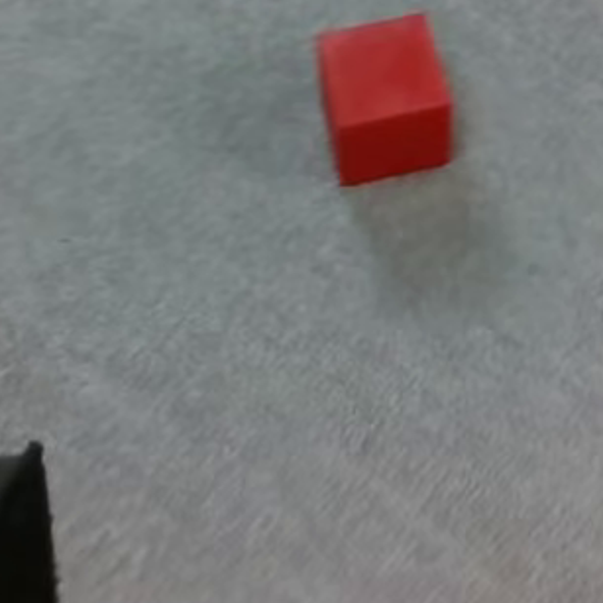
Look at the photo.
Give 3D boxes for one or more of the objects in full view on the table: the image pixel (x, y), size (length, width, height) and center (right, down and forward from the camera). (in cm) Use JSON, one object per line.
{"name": "red cube", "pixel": [385, 93], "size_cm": [4.1, 4.0, 3.9], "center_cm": [2.8, -6.6, 40.6]}

